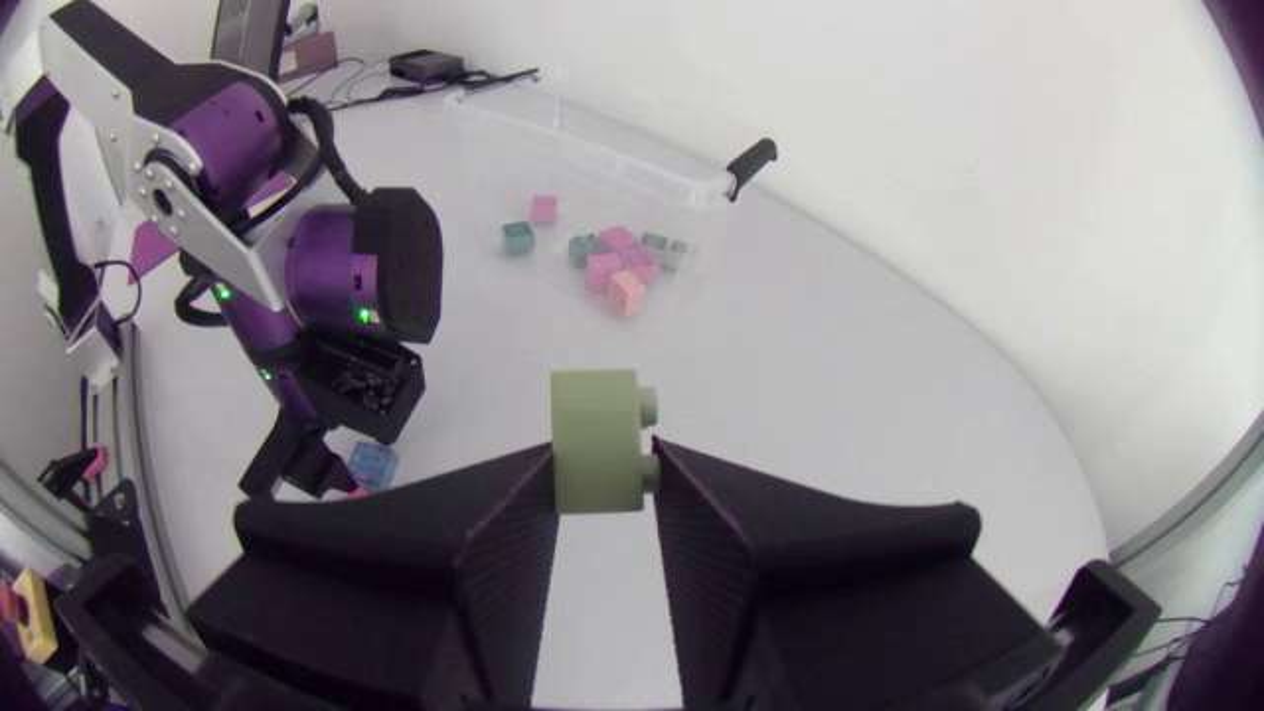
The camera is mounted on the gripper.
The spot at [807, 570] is 26.8 cm above the table.
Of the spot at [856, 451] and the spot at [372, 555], the spot at [372, 555] is higher.
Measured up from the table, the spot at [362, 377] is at 14.3 cm.
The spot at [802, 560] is 26.9 cm above the table.
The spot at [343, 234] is 20.8 cm above the table.
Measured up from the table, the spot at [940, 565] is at 26.7 cm.
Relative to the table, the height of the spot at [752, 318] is 0.0 cm.
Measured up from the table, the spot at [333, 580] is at 26.1 cm.
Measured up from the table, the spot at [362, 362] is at 14.5 cm.
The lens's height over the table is 31.0 cm.
